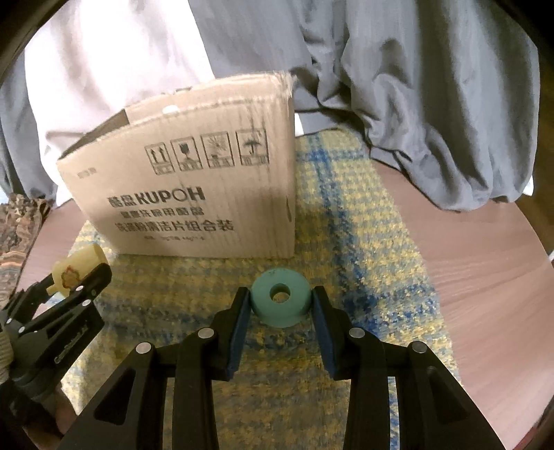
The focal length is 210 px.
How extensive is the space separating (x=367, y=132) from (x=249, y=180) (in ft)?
1.102

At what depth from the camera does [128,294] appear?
7.32 inches

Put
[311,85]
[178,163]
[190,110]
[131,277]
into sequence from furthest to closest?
[311,85], [131,277], [178,163], [190,110]

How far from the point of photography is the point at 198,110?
95 mm

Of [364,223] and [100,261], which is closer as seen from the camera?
[100,261]

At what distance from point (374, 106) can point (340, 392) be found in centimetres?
39.2

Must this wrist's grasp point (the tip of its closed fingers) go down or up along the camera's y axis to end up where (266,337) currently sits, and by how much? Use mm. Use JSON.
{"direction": "down", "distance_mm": 44}

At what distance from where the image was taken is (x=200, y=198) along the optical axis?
0.145 meters

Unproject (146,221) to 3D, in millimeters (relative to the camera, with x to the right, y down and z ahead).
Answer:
(-122, -15, 167)

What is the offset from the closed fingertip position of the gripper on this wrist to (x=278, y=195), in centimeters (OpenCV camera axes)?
(-0.2, -6.5, 1.3)

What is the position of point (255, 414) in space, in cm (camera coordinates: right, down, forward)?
(-1.9, 13.1, 11.7)

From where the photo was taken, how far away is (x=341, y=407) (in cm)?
11.7

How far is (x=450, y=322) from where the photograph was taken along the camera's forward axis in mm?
152

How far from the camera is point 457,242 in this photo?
21.4 centimetres

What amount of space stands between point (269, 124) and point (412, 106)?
0.349 meters

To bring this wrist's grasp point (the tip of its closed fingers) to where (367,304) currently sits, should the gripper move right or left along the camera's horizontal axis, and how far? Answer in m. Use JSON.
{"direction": "right", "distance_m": 0.075}

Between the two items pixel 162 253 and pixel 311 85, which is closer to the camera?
pixel 162 253

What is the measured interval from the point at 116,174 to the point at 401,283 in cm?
26.7

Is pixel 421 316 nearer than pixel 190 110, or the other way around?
pixel 190 110

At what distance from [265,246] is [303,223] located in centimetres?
6.8

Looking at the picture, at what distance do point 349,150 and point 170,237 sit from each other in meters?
0.326

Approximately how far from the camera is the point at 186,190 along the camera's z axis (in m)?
0.139

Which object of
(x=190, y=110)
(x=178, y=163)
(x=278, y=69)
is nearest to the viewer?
(x=190, y=110)

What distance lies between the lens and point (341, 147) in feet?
1.174

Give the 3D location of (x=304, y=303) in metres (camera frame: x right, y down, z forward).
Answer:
(0.012, 0.035, 0.109)

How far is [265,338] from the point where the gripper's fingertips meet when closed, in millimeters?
55

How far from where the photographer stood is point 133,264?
0.693 feet
